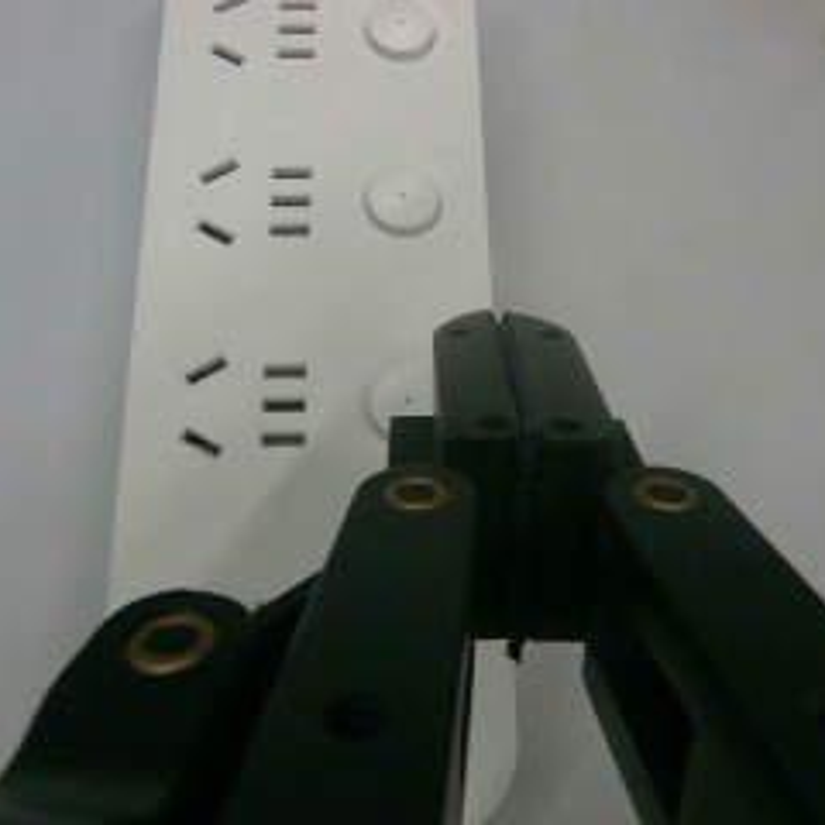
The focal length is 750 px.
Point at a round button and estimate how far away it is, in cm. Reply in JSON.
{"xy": [403, 197], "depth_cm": 14.8}
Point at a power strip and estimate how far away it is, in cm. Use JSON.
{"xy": [311, 259], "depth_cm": 14.5}
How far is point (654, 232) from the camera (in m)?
0.186
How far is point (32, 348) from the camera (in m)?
0.167
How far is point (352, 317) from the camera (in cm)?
14.2
